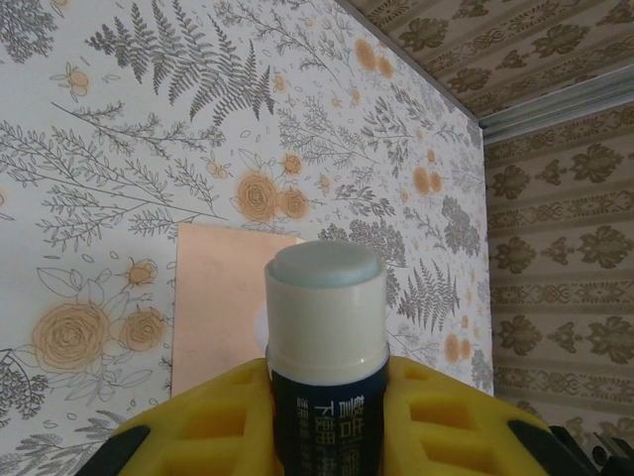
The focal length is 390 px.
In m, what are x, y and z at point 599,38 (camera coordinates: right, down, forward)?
(0.401, -0.288, 0.549)

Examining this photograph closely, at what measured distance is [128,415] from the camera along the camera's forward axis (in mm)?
247

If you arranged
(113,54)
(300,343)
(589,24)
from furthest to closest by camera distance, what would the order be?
(589,24) → (113,54) → (300,343)

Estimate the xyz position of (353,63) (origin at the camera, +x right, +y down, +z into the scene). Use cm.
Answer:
(4.0, -21.1, 46.5)

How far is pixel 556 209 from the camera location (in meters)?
0.663

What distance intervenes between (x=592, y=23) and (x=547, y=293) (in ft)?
1.330

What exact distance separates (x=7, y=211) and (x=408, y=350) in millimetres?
409

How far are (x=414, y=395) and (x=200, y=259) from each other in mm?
248

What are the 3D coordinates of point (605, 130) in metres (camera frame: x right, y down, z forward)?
(0.472, -0.179, 0.632)

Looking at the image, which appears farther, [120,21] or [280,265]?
[120,21]

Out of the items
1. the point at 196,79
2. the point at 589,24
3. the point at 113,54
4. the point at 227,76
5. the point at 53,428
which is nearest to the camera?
the point at 53,428

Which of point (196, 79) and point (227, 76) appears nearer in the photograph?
point (196, 79)

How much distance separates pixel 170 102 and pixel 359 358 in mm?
286

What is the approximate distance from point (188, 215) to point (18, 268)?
0.361 ft

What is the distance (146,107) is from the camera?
281mm

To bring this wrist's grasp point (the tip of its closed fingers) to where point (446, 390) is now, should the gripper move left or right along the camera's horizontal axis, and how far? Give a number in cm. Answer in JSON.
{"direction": "right", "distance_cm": 2.2}

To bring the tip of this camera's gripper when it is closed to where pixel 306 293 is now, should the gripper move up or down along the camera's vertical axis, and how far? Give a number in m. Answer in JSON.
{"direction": "up", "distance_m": 0.025}

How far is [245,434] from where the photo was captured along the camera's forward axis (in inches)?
2.56

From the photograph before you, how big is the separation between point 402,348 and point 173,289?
0.290m

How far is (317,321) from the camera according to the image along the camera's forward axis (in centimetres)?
6.6

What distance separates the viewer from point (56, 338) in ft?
0.741

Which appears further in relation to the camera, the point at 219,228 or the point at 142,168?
the point at 219,228

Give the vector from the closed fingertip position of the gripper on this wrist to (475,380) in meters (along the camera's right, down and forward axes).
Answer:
(0.233, 0.179, 0.485)

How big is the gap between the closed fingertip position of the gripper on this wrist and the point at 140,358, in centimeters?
20.8

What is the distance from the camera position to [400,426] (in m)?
0.066

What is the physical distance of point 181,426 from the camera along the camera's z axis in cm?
7.0

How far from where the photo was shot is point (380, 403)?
0.246 feet
